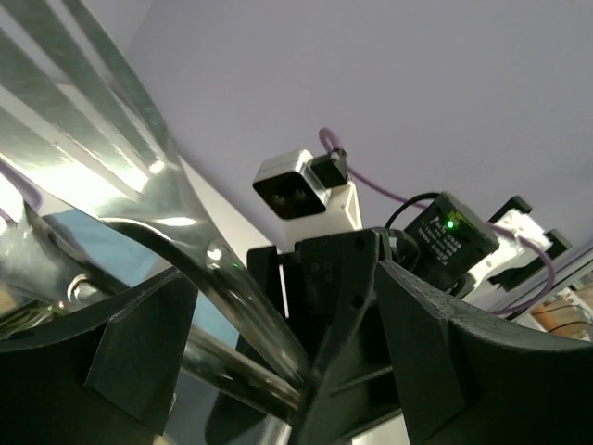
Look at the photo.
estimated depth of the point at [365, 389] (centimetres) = 18.7
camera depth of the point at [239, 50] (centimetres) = 76.8
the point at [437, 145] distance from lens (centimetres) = 72.1
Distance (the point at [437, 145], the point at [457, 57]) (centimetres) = 16.0
